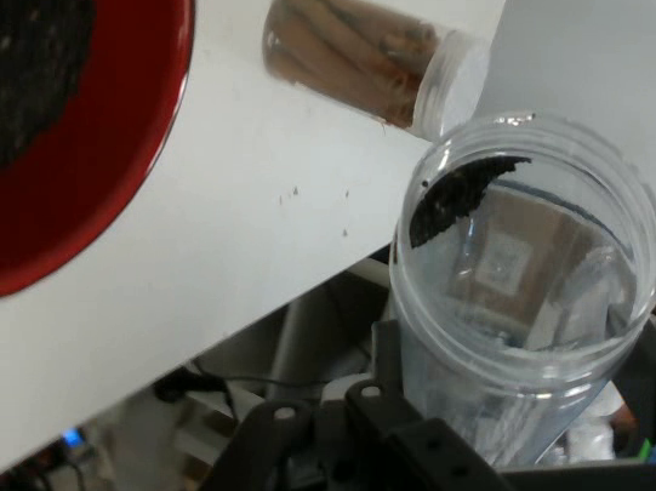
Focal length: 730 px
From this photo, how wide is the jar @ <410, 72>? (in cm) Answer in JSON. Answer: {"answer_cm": 5.8}
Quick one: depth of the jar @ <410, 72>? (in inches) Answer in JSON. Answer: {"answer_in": 15.7}
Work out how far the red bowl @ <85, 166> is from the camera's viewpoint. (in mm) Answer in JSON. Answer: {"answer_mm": 276}
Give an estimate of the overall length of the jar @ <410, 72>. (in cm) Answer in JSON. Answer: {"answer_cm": 13.0}
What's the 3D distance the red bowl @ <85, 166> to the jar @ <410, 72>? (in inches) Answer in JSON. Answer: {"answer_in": 7.4}
